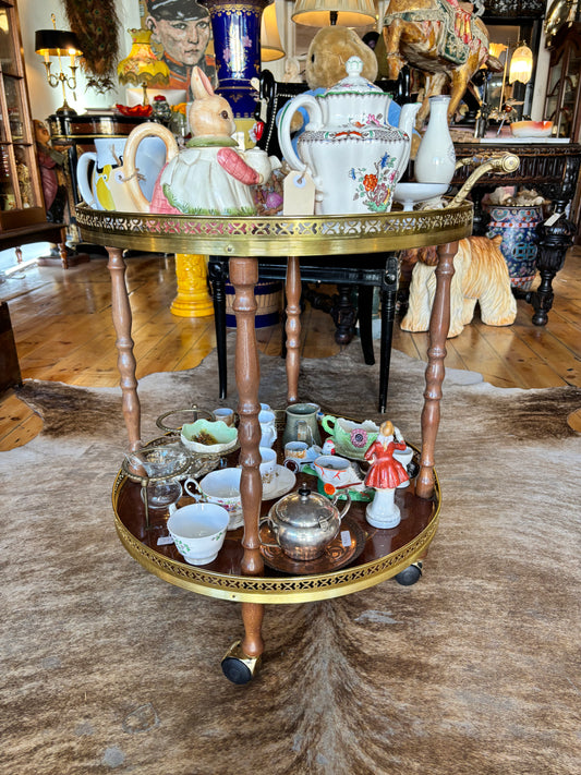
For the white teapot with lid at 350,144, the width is 7.3 inches.
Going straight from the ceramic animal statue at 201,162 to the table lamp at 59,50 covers 137.2 inches.
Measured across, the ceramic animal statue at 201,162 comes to 6.9 inches.
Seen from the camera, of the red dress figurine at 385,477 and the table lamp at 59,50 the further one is the table lamp.
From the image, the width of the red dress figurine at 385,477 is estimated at 2.4 inches.
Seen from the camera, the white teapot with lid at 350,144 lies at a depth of 37.0 inches.
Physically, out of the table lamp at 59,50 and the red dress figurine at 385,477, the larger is the table lamp.
